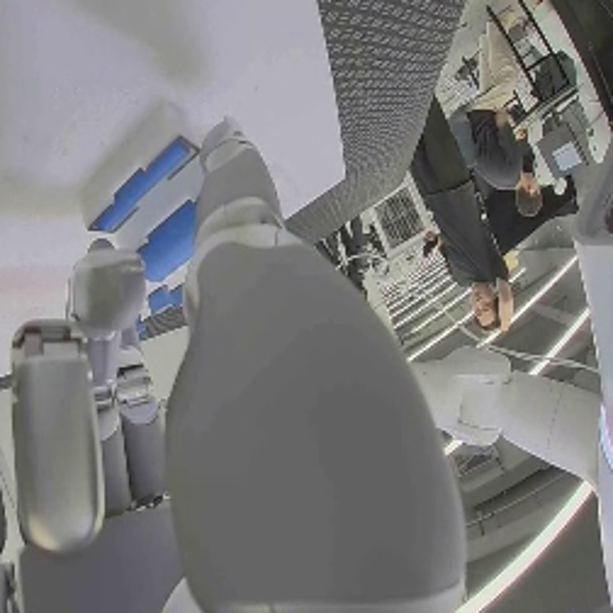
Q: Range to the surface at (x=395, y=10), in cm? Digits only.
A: 15.1
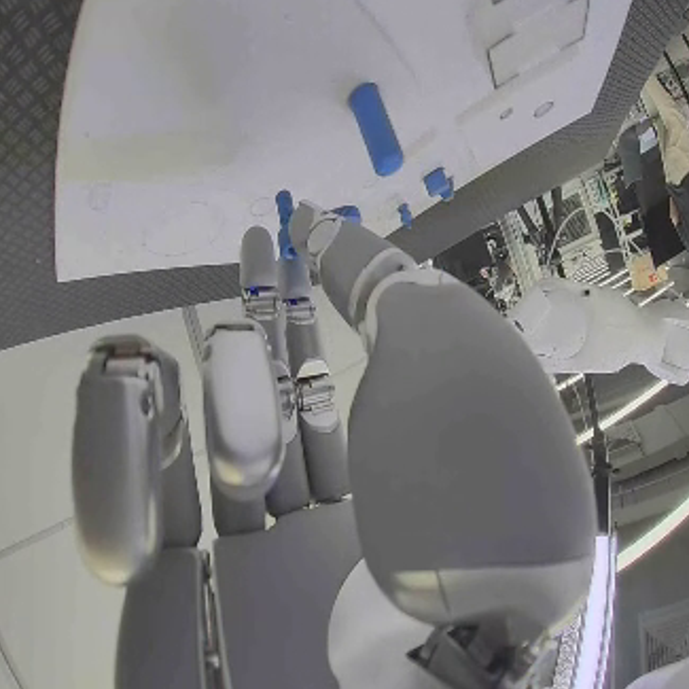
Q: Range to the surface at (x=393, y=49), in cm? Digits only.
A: 11.5
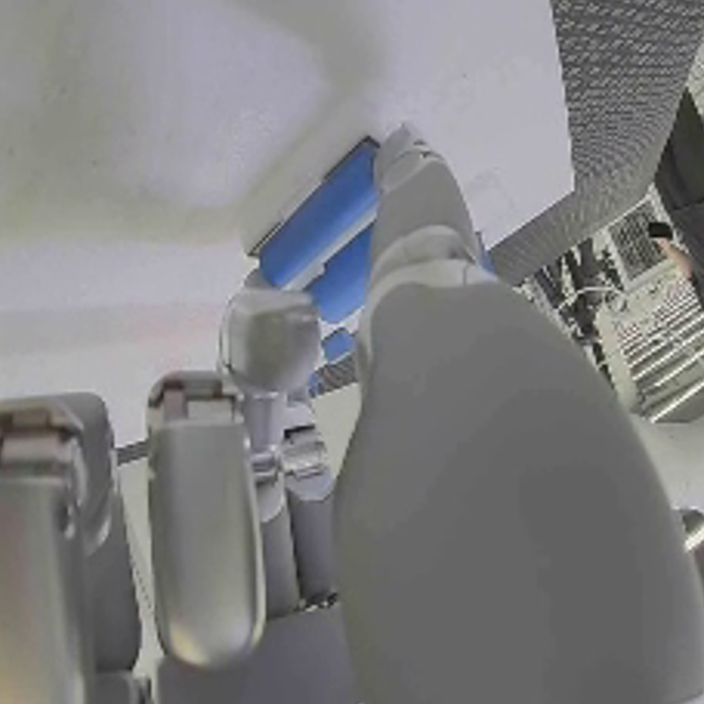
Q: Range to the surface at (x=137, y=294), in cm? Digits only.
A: 15.0
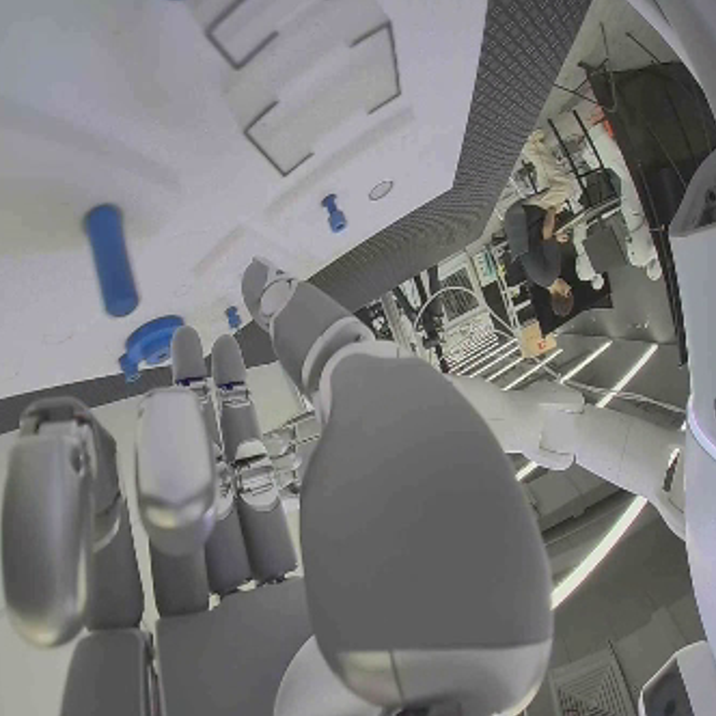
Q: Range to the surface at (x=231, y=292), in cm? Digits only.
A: 25.8
